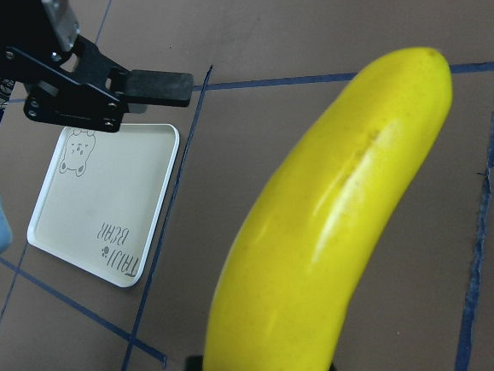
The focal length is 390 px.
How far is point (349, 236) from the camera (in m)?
0.12
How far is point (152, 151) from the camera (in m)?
0.67
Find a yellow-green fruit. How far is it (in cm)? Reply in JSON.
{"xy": [303, 247], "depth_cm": 11.6}
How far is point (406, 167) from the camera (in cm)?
12.8
